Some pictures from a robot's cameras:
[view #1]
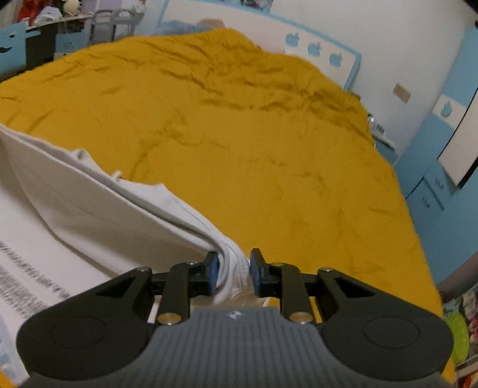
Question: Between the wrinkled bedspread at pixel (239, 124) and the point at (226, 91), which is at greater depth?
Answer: I think the point at (226, 91).

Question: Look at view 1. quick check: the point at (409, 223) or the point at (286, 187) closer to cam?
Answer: The point at (286, 187).

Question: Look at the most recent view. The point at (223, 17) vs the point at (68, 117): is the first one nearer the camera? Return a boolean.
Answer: False

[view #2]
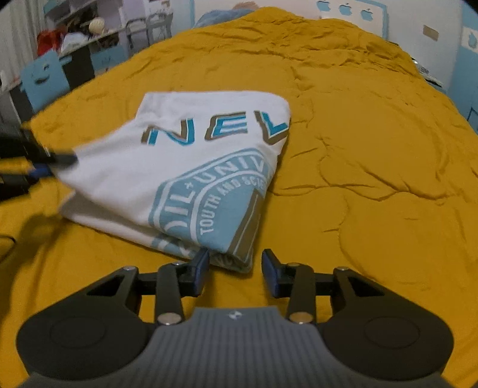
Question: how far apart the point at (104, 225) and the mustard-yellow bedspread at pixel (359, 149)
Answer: About 31.2 cm apart.

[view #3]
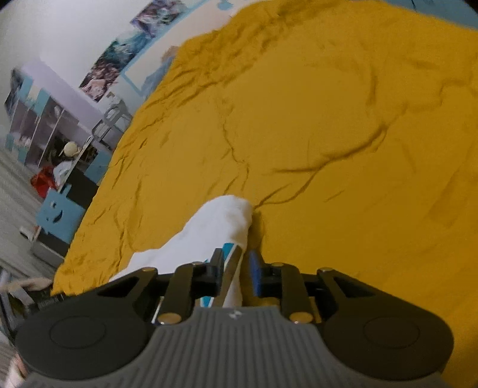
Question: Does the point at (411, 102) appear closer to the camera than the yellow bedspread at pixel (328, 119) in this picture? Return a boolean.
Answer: True

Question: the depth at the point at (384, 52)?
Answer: About 26.4 cm.

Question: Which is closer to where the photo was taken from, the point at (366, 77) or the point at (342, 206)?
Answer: The closer one is the point at (342, 206).

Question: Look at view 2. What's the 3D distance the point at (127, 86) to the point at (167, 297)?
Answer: Somewhere around 63.9 cm.

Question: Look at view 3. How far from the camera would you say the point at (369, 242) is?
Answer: Roughly 15.1 cm.

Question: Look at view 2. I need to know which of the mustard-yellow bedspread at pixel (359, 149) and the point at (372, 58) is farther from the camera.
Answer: The point at (372, 58).

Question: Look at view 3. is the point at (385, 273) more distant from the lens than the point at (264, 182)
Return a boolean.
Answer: False

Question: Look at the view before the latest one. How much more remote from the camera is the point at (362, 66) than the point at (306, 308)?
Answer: Estimated 54.8 cm.

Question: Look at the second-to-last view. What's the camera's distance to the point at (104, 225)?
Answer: I'd say 18.6 cm.

